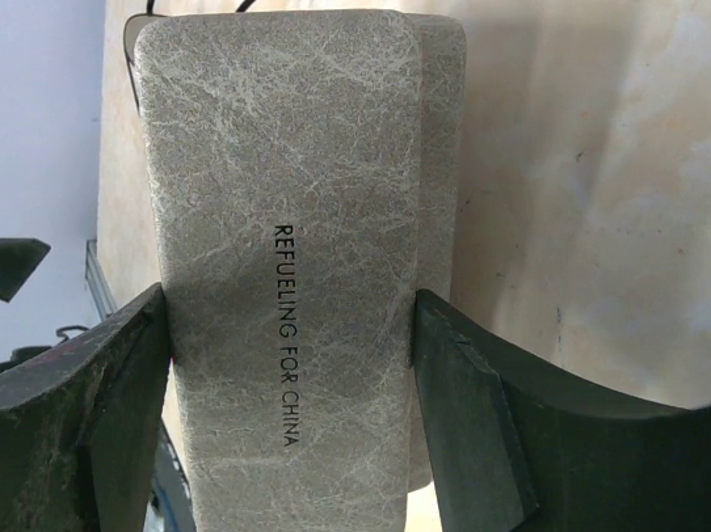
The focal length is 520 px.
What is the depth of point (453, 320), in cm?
11.1
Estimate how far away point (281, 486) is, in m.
0.139
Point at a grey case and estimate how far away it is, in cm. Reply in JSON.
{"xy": [301, 129], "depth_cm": 11.4}
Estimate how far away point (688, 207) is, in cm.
12.5
